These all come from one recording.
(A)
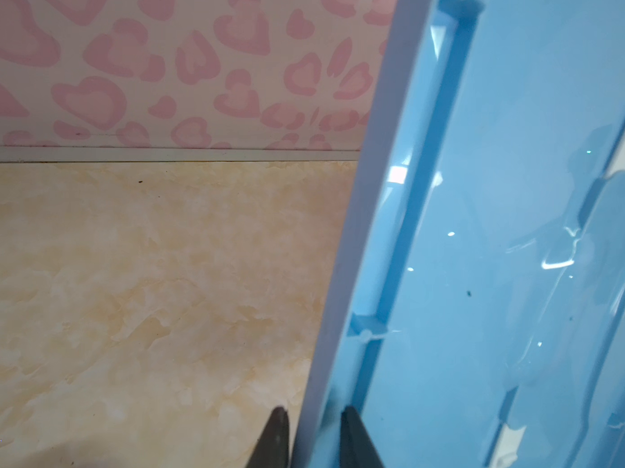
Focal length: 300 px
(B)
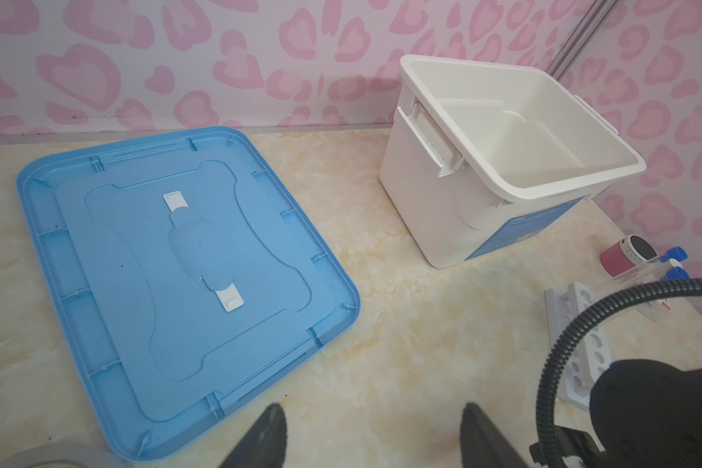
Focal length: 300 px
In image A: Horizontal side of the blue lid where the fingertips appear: left
